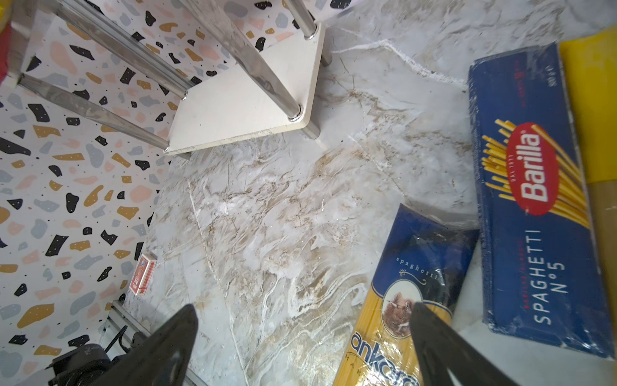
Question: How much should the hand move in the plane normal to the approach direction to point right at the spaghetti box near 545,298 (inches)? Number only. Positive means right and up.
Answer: +7.5, -2.4

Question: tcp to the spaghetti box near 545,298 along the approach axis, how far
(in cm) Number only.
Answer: 5.3

